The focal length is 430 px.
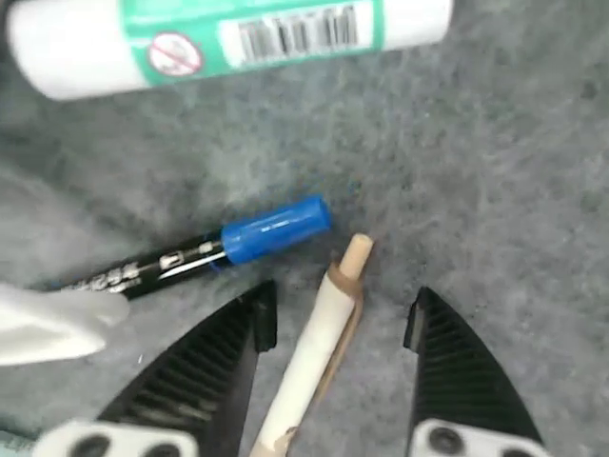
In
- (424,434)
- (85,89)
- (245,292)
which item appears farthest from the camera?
(245,292)

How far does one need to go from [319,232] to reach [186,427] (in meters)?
0.059

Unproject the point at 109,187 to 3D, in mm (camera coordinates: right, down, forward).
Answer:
(-55, -11, 116)

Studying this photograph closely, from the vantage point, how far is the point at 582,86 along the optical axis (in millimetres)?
102

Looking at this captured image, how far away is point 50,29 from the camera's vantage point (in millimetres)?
88

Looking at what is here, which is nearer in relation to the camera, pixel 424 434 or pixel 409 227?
pixel 424 434

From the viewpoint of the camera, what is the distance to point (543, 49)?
0.326ft

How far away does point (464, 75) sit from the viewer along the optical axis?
10.2 cm

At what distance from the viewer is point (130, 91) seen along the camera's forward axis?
0.106m

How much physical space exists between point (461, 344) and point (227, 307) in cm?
6.0

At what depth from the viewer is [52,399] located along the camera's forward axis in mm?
147

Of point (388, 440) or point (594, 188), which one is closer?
point (594, 188)

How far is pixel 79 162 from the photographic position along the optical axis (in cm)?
11.4

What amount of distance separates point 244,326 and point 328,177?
0.146 feet

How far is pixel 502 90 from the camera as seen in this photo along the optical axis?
103 millimetres

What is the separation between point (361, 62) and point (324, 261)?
5.3 cm

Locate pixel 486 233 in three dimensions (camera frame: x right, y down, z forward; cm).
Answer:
(4.7, 0.1, 11.7)

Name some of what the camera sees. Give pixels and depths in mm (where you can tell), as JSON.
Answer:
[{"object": "blue-capped black marker", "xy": [224, 249], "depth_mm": 112}, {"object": "beige pen", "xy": [319, 333], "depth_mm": 124}, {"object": "green-and-white glue stick", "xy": [229, 39]}]
